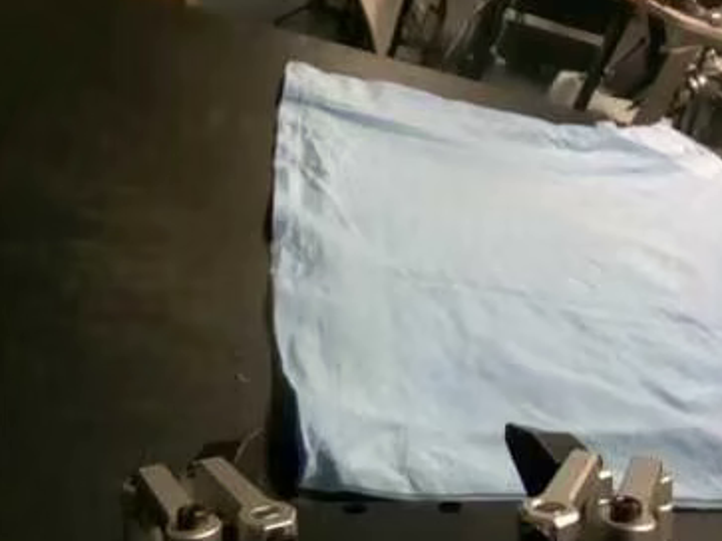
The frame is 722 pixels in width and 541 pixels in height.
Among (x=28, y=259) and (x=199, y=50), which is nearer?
(x=28, y=259)

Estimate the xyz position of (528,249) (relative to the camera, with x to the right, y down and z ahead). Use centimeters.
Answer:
(10.8, -1.3, 42.4)

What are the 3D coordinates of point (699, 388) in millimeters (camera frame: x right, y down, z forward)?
(178, 62, 341)

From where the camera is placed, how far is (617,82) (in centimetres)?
302.3

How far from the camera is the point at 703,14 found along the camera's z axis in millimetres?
1682

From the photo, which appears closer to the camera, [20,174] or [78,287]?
[78,287]

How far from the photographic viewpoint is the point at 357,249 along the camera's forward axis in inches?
14.31

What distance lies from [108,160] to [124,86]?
0.106 meters

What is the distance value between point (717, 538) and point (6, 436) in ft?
0.909

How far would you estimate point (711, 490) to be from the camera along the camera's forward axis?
28.8 cm

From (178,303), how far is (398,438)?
11.4 centimetres

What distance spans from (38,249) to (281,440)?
0.472ft

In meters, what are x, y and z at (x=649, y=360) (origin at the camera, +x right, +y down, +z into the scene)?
(0.158, 0.050, 0.356)

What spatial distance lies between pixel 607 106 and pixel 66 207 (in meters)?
2.748

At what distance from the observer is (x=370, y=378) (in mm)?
283

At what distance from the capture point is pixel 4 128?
1.203ft

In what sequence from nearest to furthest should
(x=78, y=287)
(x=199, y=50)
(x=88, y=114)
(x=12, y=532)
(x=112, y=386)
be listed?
1. (x=12, y=532)
2. (x=112, y=386)
3. (x=78, y=287)
4. (x=88, y=114)
5. (x=199, y=50)

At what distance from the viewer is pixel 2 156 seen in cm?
34.4

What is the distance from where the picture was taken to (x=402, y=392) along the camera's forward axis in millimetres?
287

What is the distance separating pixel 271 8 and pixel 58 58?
10.835ft

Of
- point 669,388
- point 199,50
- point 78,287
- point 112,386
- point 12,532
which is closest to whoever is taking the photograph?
point 12,532

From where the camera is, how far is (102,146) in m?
0.381
